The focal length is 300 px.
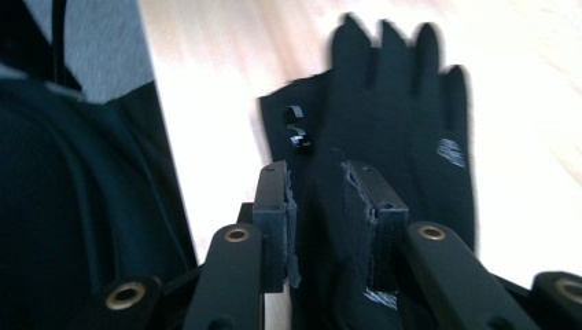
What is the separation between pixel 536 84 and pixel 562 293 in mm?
197

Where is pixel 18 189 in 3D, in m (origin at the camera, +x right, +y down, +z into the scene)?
(-0.148, 0.013, 0.161)

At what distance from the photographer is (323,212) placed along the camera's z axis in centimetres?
15.3

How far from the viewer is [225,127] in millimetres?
185

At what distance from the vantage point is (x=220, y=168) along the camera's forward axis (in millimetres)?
177

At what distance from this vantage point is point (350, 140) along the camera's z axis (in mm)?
170

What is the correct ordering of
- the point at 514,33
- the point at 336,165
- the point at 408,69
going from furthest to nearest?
the point at 514,33 → the point at 408,69 → the point at 336,165

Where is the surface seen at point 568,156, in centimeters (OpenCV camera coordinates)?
(17.1, -0.5, 18.2)

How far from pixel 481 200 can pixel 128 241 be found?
0.206 metres

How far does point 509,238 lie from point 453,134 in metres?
0.066

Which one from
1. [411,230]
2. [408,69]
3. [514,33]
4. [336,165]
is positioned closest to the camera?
[411,230]

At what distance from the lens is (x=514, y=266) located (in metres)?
0.162

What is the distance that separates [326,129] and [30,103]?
0.200 metres

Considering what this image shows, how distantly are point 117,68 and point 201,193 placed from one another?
106.8 cm

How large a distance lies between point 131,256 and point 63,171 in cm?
6.7

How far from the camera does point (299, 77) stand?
197 millimetres

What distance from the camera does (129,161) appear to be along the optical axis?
203mm

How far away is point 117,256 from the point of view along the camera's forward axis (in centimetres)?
16.8

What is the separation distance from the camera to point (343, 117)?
17.4cm

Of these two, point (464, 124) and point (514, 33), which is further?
point (514, 33)

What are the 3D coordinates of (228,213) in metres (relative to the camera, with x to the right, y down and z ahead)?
(-0.035, 0.028, 0.169)

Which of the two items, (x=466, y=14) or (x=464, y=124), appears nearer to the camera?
(x=464, y=124)

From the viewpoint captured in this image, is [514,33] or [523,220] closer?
[523,220]
